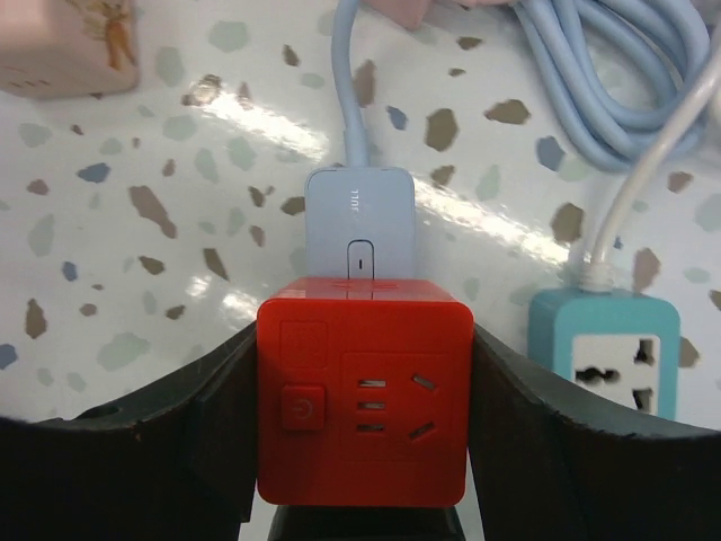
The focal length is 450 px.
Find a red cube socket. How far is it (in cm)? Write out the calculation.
Position in the image: (364, 360)
Edges: (259, 391), (469, 394)
Size in pixels = sqrt((469 - 259)^2 + (394 - 391)^2) = 210 px
True size ≈ 5.6 cm
Distance = focal length * true size / size in pixels = 450 * 5.6 / 210 = 12.0 cm
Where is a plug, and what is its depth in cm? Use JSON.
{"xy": [612, 343], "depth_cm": 17.3}
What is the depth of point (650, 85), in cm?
19.3
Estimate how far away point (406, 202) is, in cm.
17.2
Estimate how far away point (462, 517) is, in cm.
21.2
